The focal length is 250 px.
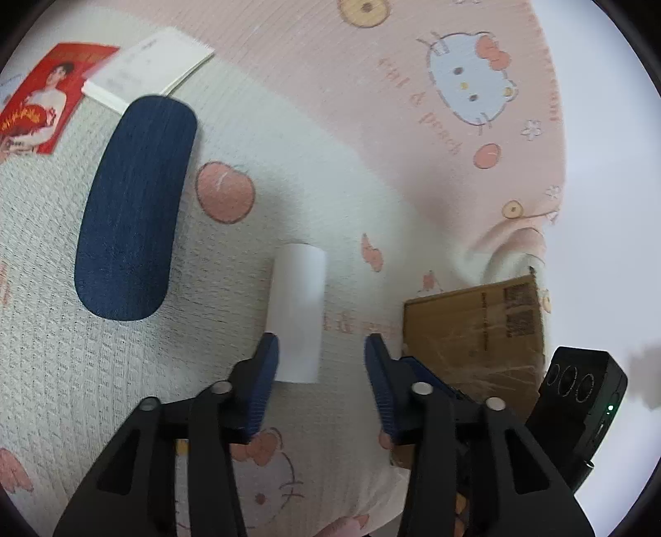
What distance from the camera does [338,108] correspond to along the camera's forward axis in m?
0.285

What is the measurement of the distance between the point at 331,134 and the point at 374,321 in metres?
0.247

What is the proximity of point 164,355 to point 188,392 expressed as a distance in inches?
1.14

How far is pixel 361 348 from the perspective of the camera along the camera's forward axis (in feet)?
0.878

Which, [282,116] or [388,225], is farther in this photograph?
[388,225]

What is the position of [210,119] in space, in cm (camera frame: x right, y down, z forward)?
(-10.3, -13.9, 18.0)

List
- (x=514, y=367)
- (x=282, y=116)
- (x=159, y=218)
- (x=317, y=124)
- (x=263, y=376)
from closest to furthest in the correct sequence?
1. (x=263, y=376)
2. (x=159, y=218)
3. (x=514, y=367)
4. (x=282, y=116)
5. (x=317, y=124)

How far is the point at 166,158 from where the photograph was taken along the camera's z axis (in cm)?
12.3

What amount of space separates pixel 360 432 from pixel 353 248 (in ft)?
0.690

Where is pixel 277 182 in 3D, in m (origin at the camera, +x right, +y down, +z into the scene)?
(-0.046, -0.087, 0.227)

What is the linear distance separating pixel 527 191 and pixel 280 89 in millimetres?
590

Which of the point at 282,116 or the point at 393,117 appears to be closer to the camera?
the point at 282,116

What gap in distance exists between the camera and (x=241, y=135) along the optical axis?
0.203m

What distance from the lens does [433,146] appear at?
356 mm

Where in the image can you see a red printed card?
[46,99]

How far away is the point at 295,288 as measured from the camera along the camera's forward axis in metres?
0.175

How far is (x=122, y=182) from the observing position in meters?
0.101

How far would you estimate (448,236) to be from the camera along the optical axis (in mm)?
536

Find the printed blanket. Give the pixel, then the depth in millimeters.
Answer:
[322,136], 290 millimeters
